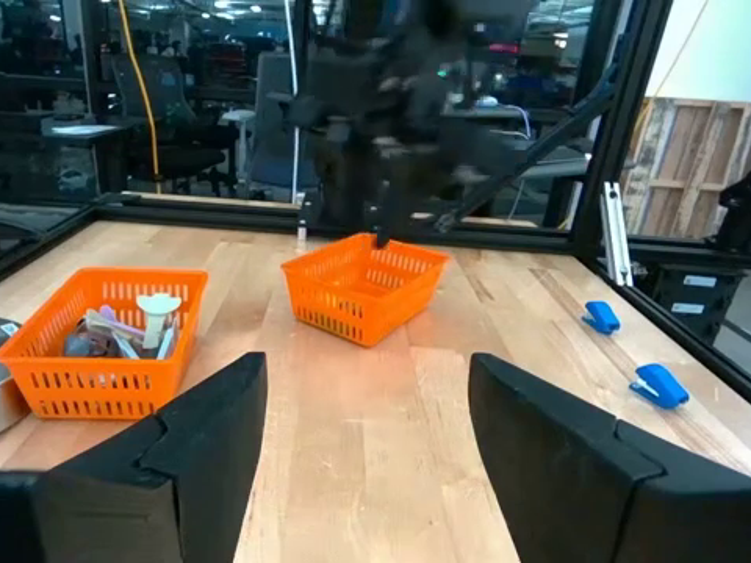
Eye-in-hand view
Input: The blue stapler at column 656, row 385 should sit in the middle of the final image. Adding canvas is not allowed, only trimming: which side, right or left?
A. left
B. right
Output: A.
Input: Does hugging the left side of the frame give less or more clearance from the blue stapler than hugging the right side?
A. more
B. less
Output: A.
